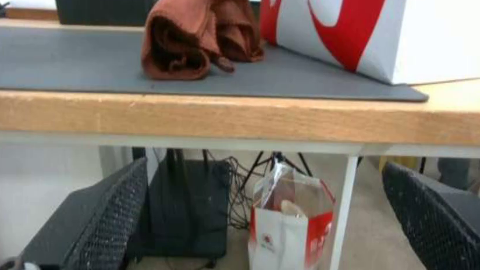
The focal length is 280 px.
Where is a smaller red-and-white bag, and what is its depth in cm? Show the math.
Location: (288, 247)
Endpoints: (249, 221), (325, 247)
Span in the image = √((325 − 249)² + (247 − 221)²) = 80 px
True span ≈ 28.7 cm
Depth = focal length × true span / span in the image = 280 × 28.7 / 80 = 100.5 cm
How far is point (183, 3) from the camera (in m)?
0.26
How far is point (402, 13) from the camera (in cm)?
25.9
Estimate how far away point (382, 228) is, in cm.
143.3
